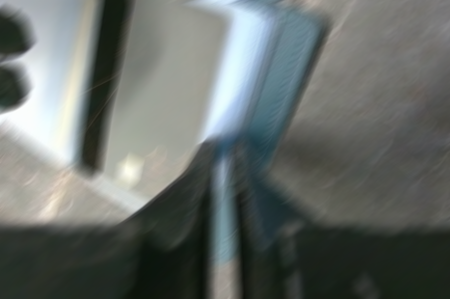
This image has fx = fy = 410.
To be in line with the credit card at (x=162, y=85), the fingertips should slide 2.3 cm left.
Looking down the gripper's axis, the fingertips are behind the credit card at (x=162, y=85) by 2.4 cm.
